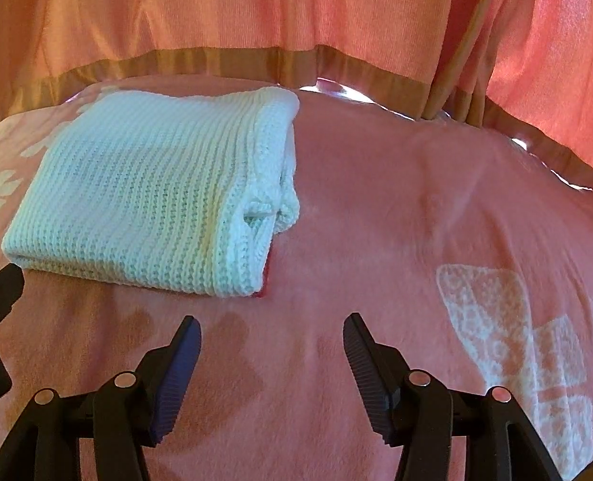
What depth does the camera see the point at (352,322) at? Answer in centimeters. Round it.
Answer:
11
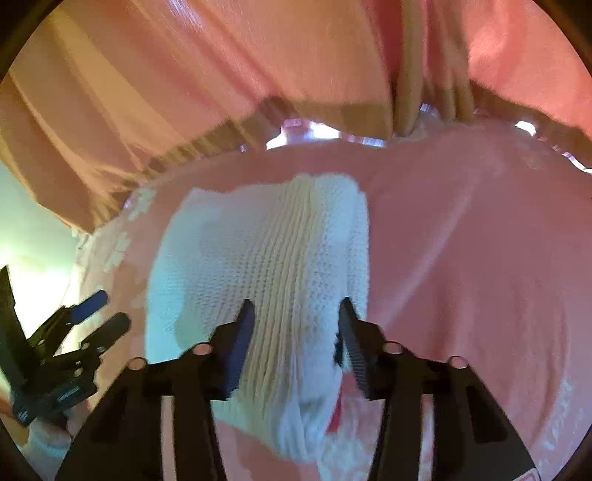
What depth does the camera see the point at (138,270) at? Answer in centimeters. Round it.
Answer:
32
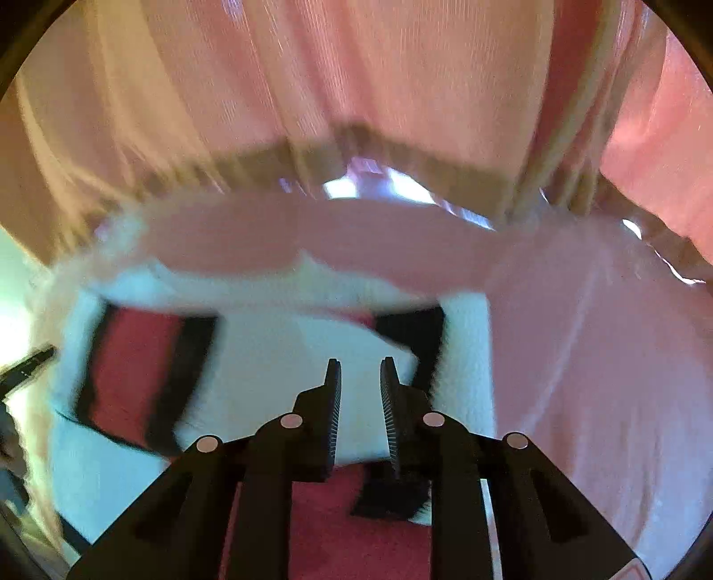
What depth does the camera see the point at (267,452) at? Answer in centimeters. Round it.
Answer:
6
